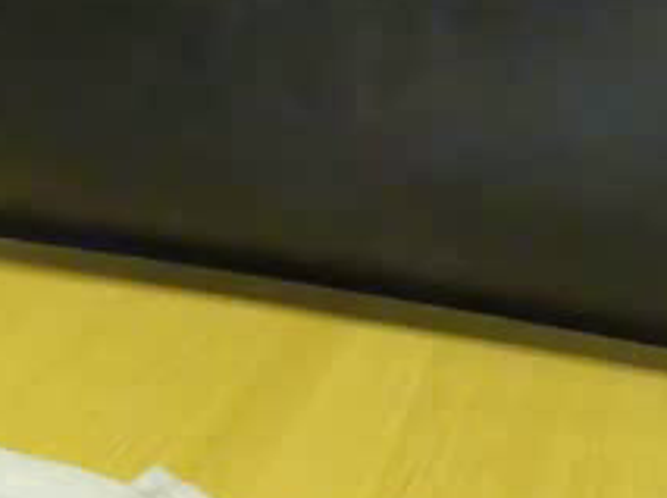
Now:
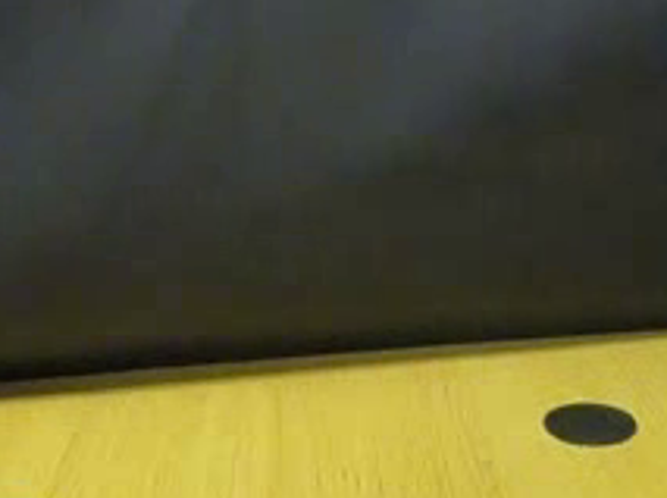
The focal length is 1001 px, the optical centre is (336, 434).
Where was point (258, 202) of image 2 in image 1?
out of view
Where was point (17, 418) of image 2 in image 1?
[603, 387]
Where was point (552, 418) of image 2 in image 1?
out of view
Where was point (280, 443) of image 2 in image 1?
out of view
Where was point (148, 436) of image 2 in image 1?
out of view
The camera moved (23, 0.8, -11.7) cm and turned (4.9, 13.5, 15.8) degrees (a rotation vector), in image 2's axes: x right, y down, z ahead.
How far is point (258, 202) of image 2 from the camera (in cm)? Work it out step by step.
Same point in image 1: out of view, so can't triangulate
Estimated depth ≈ 62.3 cm
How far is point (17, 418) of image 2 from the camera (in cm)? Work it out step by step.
Same point in image 1: (603, 387)
Lens distortion: too large to triangulate
Estimated depth ≈ 65.8 cm
